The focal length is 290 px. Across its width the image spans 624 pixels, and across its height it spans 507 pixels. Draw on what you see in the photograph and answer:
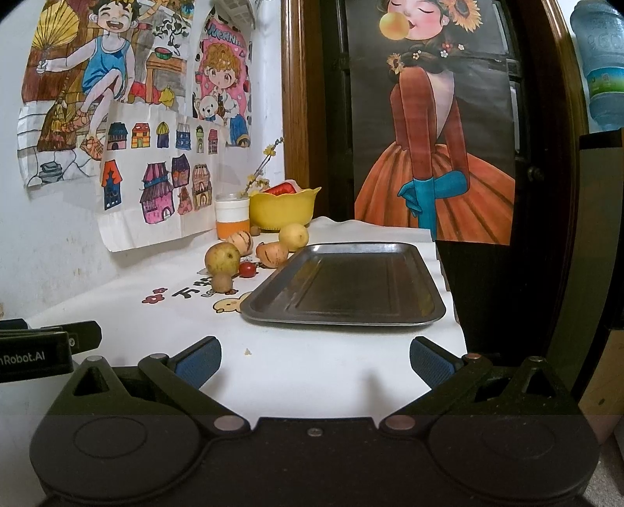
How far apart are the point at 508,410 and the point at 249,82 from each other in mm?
899

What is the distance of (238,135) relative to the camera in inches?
27.67

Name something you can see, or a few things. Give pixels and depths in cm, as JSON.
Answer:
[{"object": "white printed tablecloth", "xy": [312, 363], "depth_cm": 21.6}, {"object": "rectangular dark metal tray", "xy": [347, 287], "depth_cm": 36.8}]

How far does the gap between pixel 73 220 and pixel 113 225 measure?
0.255 ft

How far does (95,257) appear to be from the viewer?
14.19 inches

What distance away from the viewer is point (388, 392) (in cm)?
17.9

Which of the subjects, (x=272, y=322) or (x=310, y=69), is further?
(x=310, y=69)

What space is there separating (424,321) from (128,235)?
0.450 m

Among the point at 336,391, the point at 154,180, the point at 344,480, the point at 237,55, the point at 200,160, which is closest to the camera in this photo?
the point at 344,480

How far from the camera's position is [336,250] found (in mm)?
521

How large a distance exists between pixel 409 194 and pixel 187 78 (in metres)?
0.780

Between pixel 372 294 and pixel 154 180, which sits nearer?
pixel 372 294

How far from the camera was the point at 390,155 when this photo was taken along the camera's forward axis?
934mm

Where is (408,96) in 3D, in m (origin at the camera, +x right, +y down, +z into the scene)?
(0.322, -0.593, 0.844)

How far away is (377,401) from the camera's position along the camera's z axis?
17.1cm

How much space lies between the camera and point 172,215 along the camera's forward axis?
50.6 cm

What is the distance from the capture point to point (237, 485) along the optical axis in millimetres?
38

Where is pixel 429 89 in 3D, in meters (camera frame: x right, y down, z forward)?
(0.396, -0.618, 0.810)
